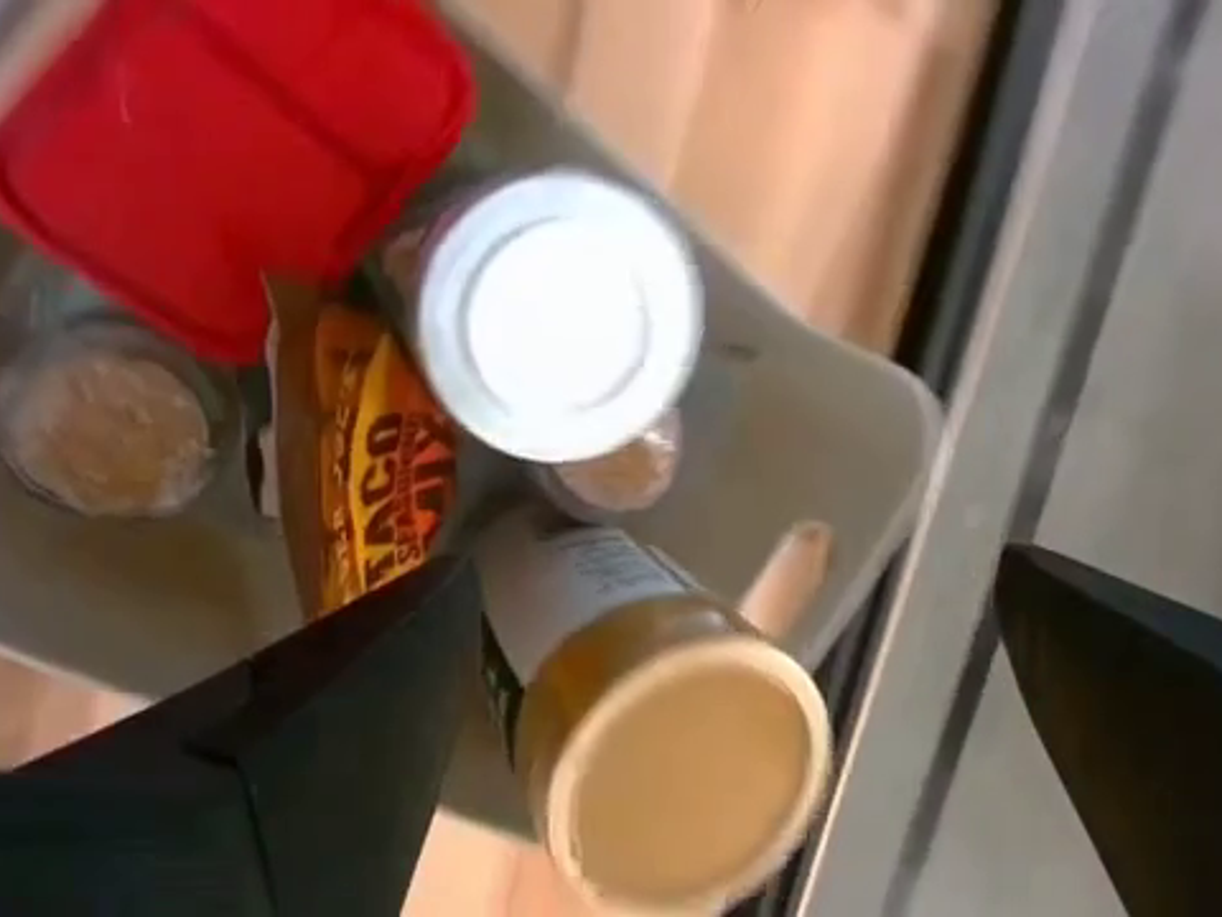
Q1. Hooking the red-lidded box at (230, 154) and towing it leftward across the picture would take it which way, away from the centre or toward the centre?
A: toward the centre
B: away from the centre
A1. B

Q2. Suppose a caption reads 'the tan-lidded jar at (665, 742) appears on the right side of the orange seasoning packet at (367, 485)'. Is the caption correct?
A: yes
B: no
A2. A

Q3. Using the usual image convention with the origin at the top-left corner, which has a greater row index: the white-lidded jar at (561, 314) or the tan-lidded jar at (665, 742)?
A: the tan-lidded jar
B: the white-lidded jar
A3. A

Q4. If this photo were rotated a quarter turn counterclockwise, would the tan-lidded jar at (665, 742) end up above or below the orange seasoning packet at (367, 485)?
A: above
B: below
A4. A

